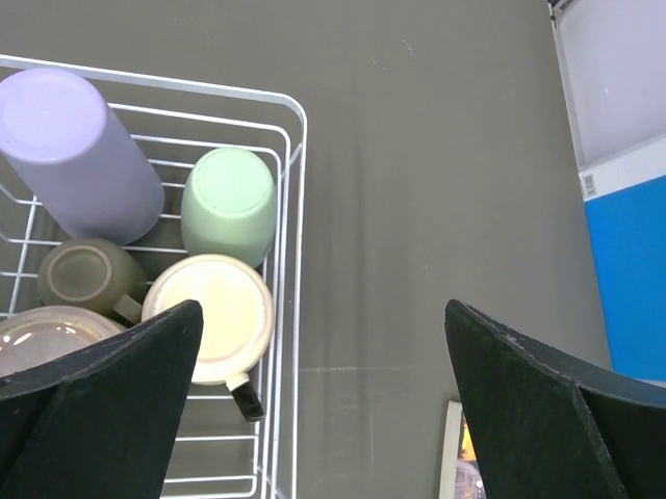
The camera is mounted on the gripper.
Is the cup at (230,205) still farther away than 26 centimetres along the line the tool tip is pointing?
No.
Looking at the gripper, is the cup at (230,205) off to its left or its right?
Left.
